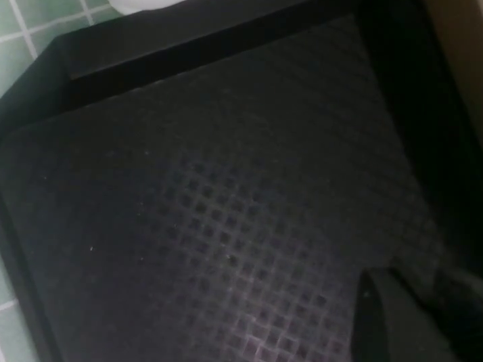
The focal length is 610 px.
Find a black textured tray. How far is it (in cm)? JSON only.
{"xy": [185, 203], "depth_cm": 37.4}
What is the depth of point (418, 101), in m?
0.415
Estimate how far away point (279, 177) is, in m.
0.388
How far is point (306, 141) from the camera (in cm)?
39.5
